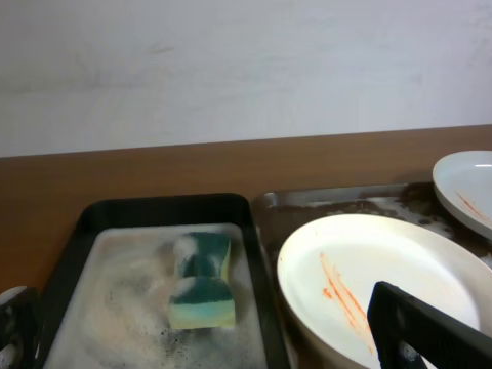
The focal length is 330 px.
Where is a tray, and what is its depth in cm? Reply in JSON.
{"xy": [285, 209], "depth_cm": 42.5}
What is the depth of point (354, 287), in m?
0.308
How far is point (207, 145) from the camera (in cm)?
62.3
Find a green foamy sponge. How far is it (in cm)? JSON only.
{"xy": [201, 306], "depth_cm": 26.4}
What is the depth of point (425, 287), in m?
0.304
